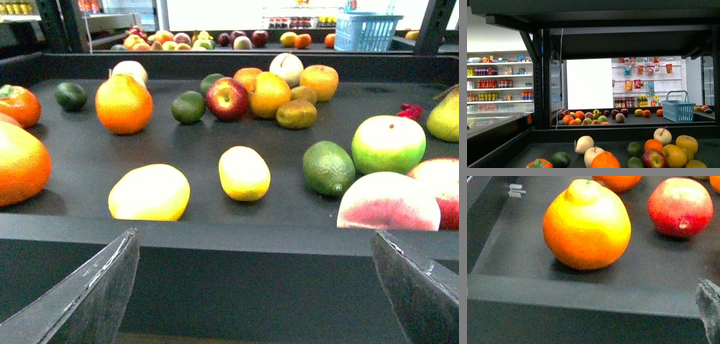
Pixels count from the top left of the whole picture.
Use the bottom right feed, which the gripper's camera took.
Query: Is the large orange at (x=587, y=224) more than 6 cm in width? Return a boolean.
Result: True
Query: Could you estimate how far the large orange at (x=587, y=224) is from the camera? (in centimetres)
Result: 27.0 cm.
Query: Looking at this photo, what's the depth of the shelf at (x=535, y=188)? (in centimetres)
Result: 51.5 cm.
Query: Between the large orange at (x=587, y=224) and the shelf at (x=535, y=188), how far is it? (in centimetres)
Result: 26.2 cm.
